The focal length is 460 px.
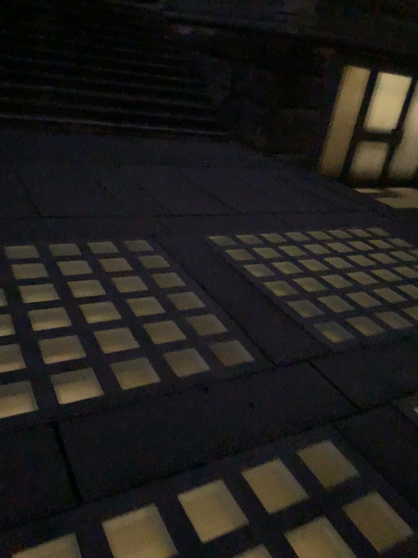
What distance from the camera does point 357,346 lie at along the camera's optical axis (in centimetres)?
271

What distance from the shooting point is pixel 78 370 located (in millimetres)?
2121

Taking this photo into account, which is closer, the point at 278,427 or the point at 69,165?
the point at 278,427

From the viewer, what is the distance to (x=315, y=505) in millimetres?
1671

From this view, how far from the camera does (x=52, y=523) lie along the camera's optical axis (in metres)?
1.44

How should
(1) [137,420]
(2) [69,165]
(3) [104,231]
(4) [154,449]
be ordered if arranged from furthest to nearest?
(2) [69,165], (3) [104,231], (1) [137,420], (4) [154,449]

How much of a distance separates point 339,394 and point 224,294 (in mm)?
1033

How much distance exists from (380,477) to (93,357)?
1362mm

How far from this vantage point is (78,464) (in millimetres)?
1651

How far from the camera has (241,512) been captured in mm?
1594

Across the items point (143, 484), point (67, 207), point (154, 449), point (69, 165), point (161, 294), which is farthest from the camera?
point (69, 165)

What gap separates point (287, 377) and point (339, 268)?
1.67 m

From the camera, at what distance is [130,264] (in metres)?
3.18

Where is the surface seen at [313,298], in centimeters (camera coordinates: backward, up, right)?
(-316, -18, 72)

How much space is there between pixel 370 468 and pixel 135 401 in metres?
1.01

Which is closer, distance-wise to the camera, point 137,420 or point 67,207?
point 137,420

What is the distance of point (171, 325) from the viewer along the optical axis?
2592 mm

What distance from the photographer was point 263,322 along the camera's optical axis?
9.09 ft

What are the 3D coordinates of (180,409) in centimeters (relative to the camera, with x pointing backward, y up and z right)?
(-199, -59, -12)

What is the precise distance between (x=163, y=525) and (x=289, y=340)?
4.53ft

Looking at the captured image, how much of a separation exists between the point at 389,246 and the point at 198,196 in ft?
6.55

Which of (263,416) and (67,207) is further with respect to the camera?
(67,207)

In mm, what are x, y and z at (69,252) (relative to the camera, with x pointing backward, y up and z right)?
(-3189, 139, -960)
